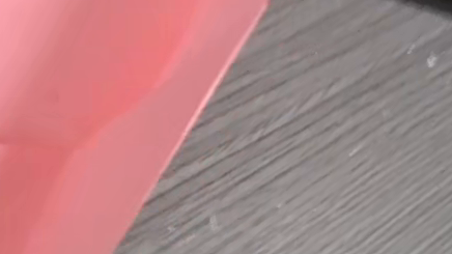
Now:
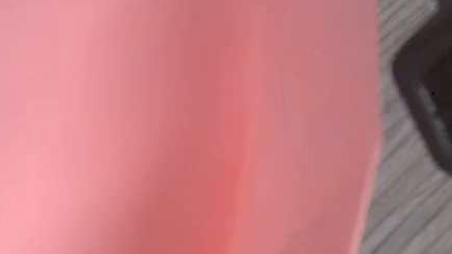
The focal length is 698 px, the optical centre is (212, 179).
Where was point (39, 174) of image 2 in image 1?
out of view
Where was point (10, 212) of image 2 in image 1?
out of view
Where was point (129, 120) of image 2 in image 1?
out of view
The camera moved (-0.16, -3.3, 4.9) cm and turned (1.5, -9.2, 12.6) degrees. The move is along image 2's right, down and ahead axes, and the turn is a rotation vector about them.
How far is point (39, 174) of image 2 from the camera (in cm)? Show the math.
In image 1: out of view, so can't triangulate
Depth by eye ≈ 11.8 cm
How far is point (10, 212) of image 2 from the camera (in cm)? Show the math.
In image 1: out of view, so can't triangulate
Depth by eye ≈ 11.5 cm
